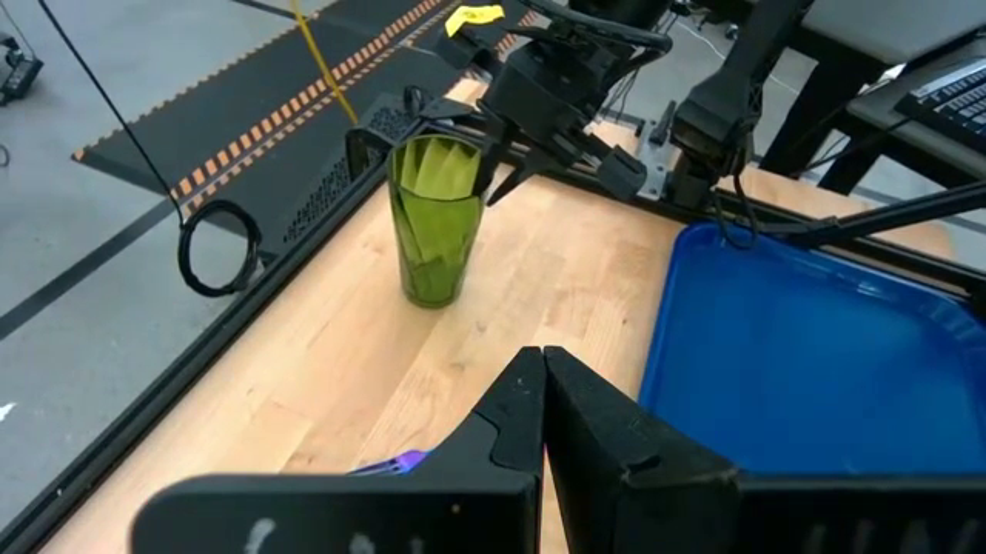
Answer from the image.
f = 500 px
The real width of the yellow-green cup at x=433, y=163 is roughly 7.3 centimeters.
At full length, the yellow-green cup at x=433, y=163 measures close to 16.7 centimeters.
